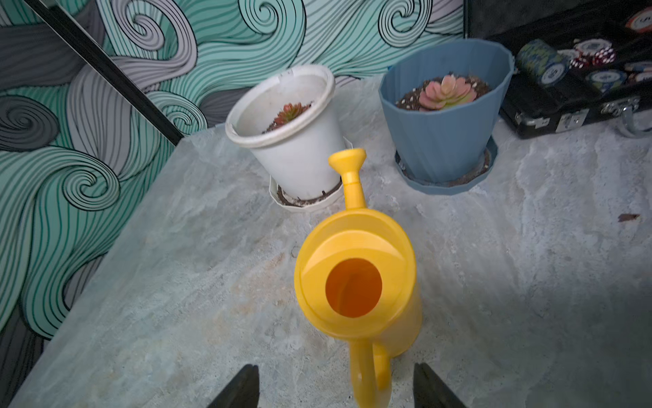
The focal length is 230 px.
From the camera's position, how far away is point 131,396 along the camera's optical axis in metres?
0.31

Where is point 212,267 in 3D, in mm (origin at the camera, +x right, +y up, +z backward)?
(-188, -96, -361)

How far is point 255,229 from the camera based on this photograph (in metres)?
0.37

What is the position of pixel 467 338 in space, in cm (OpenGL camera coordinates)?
(13.0, -12.2, -21.9)

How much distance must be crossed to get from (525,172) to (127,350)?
59.1 centimetres

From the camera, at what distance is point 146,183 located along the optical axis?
62.3cm

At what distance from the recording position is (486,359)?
208 mm

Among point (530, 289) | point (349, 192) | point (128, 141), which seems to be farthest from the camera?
point (128, 141)

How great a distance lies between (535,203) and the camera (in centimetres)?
25.2

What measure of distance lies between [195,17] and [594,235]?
0.75m

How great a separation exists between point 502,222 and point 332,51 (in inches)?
19.52

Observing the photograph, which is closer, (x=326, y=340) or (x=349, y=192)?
(x=349, y=192)

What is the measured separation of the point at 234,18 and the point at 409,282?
2.036 feet

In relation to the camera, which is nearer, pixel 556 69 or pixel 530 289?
pixel 530 289

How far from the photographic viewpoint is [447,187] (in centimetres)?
28.9

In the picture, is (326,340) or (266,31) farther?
(266,31)

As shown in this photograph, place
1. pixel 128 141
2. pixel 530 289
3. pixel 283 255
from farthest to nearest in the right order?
pixel 128 141, pixel 283 255, pixel 530 289

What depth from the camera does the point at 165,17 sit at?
0.51m

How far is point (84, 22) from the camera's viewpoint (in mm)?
511

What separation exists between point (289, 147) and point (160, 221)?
366 mm

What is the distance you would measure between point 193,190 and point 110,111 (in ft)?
1.12

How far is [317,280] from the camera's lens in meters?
0.15

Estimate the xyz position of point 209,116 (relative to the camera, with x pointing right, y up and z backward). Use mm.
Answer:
(-366, 238, -682)
